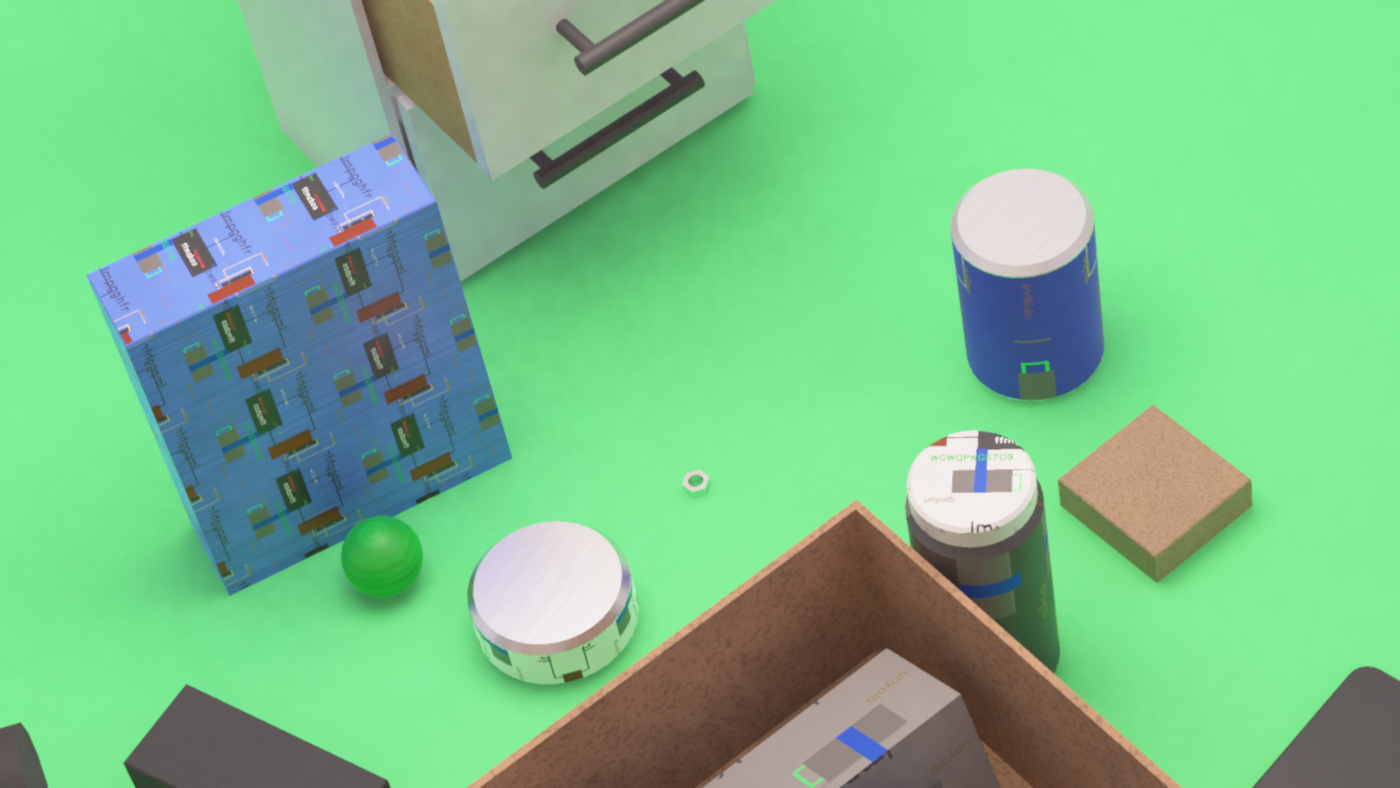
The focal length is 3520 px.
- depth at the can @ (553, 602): 179 cm
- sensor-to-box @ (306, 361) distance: 177 cm
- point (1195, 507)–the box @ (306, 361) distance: 46 cm
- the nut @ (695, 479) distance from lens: 187 cm
